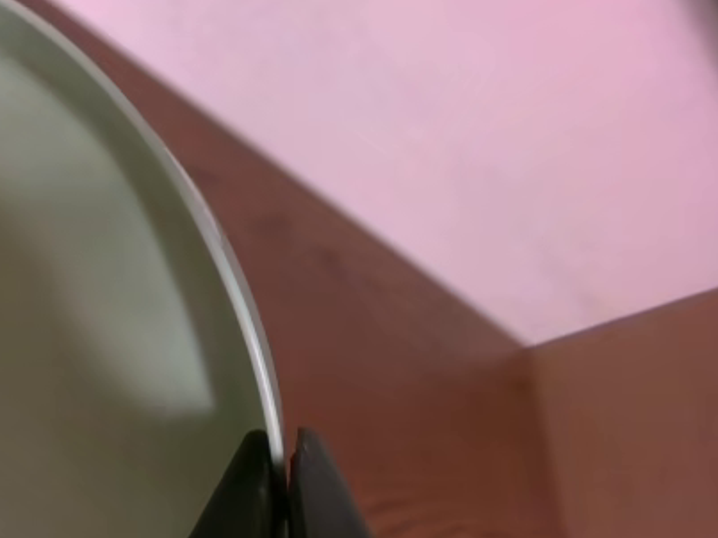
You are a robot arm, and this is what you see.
Along the viewing direction, how far away is pixel (326, 268) in millimeters?

605

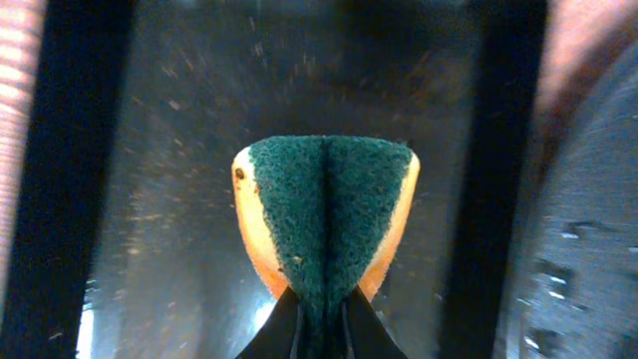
Along the viewing direction, how far away is pixel (265, 131) in millimeters?

160

